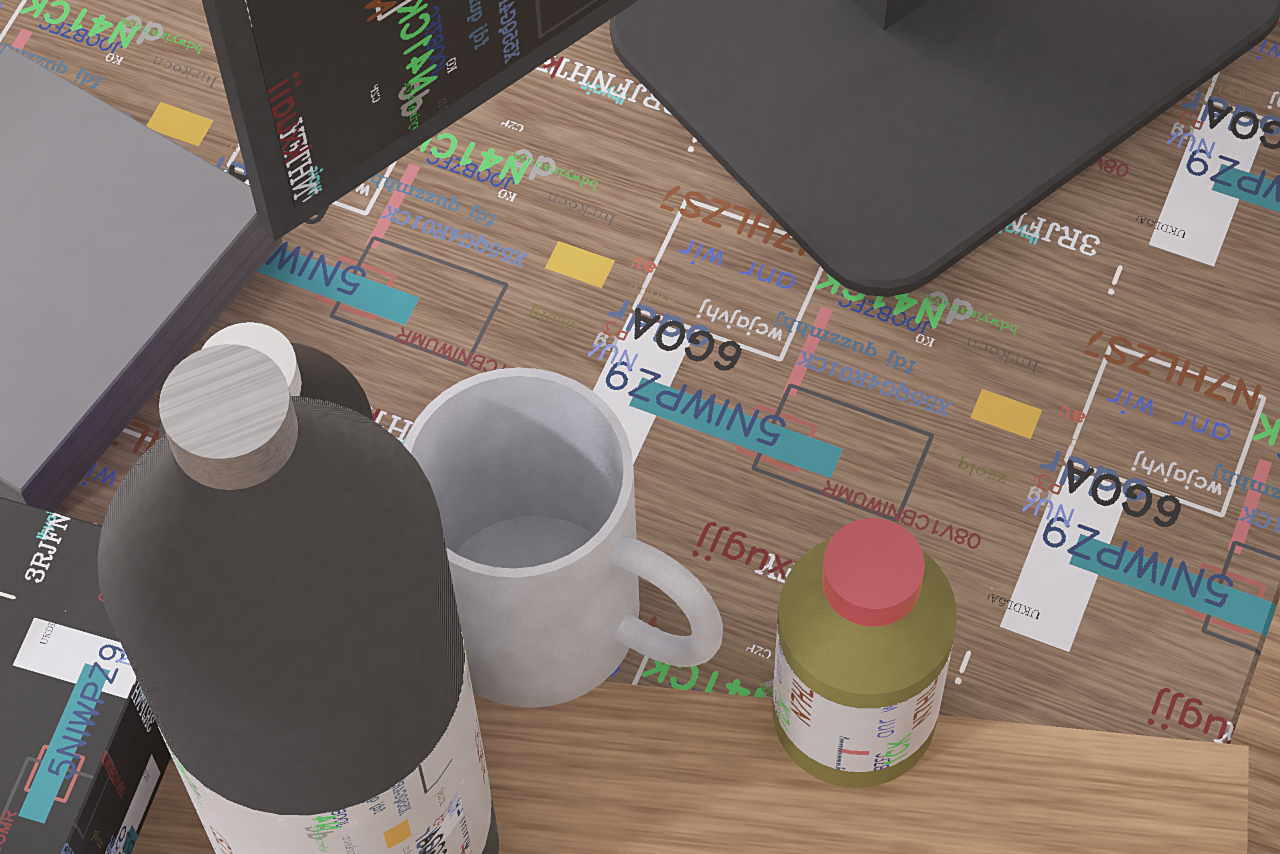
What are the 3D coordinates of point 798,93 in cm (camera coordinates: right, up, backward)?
(5.9, 12.4, -104.5)

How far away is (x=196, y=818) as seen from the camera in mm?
926

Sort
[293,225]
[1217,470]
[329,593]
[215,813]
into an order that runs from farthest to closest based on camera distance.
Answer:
[1217,470]
[293,225]
[215,813]
[329,593]

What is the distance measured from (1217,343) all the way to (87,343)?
400mm

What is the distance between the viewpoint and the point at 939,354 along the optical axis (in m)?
1.004

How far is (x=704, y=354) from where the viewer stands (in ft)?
3.298

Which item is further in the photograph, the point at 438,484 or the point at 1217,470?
the point at 1217,470

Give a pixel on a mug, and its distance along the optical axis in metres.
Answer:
(536, 505), 0.964 metres

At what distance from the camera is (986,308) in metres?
1.012

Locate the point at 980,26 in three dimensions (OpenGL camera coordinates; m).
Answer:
(0.129, 0.151, -1.058)

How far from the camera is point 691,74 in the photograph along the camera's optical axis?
1.050 m

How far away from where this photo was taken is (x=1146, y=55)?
105.1 centimetres

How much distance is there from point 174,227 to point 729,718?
26.5 cm

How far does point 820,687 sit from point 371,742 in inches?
7.11

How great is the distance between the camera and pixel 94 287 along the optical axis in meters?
0.987

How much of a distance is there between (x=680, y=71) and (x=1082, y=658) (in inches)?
10.67

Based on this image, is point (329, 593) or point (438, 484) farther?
point (438, 484)

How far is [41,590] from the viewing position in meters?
0.893
